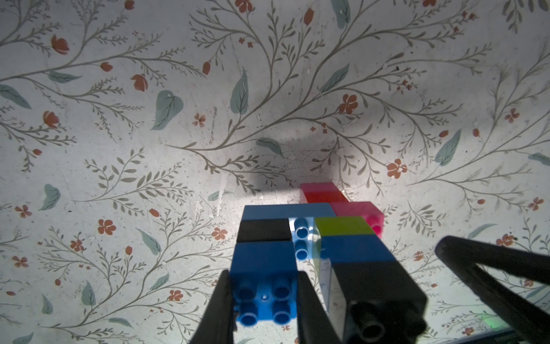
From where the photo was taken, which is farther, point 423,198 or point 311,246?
point 423,198

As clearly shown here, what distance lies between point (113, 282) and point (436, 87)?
1.160 feet

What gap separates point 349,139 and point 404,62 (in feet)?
0.231

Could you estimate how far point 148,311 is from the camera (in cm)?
21.2

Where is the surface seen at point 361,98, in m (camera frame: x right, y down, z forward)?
(0.073, -0.058, 0.163)

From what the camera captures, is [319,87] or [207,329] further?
[319,87]

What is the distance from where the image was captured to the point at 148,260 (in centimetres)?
19.3

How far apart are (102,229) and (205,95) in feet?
0.506

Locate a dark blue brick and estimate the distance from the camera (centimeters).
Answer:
(264, 261), 9.1 centimeters

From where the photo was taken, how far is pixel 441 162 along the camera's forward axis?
0.184m

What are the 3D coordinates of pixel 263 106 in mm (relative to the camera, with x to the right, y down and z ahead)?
(-9, -51, 160)

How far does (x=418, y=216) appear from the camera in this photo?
199 mm

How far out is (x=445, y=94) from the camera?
0.545 feet

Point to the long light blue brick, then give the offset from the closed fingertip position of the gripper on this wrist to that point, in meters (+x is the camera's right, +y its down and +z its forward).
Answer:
(286,210), offset (0.007, -0.026, 0.037)

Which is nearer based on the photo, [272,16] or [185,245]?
[272,16]

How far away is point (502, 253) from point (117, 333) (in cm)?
34.1

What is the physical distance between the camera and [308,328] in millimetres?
63

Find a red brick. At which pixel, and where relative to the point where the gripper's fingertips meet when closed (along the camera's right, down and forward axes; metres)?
[321,194], offset (0.038, -0.034, 0.061)

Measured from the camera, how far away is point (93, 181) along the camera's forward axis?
168 mm

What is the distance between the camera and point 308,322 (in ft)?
0.211
